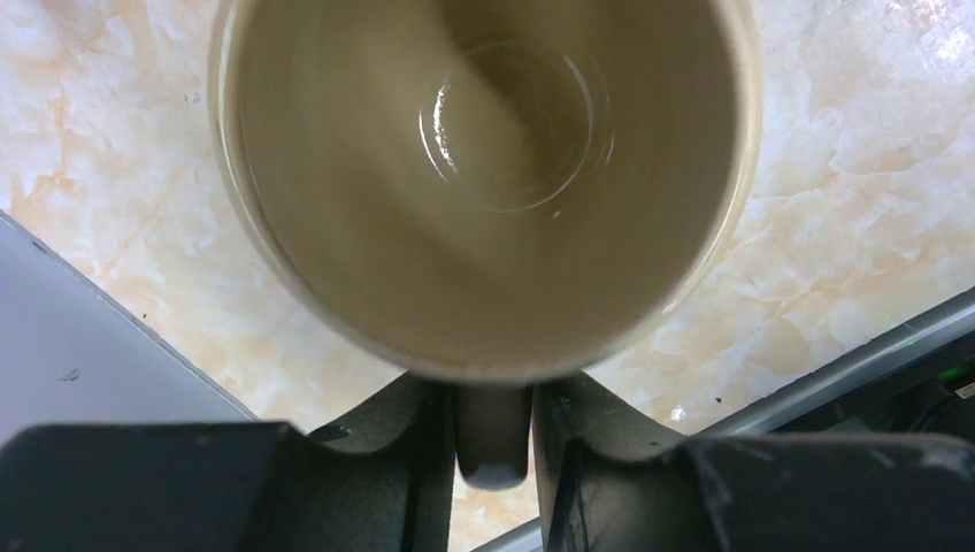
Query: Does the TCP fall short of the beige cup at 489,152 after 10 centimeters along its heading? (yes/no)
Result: No.
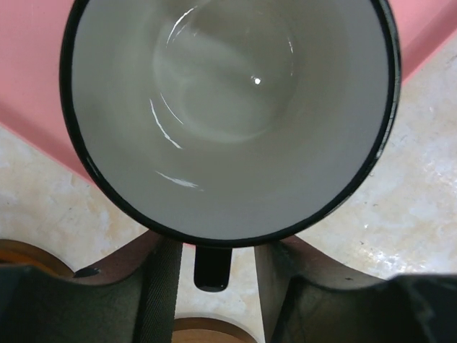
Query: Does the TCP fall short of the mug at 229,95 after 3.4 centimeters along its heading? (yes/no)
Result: No.
